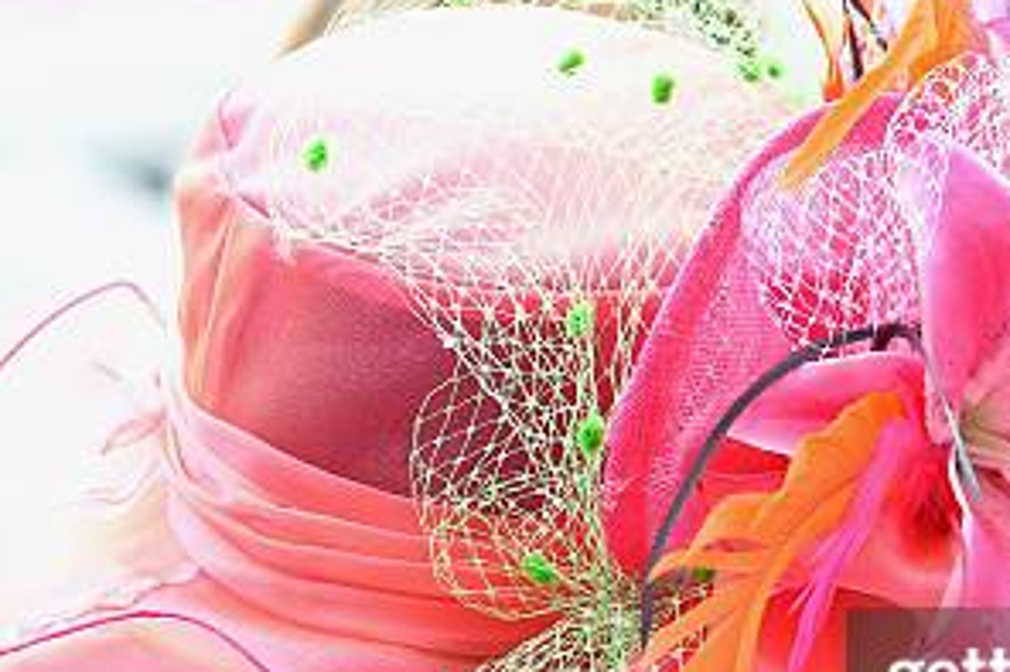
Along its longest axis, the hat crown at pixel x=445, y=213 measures 7.1 in.
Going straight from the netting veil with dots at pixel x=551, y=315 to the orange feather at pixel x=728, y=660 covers 4.6 in.
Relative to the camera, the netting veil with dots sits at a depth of 39.7 in.
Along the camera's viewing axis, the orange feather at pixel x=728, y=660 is 38.1 in out.
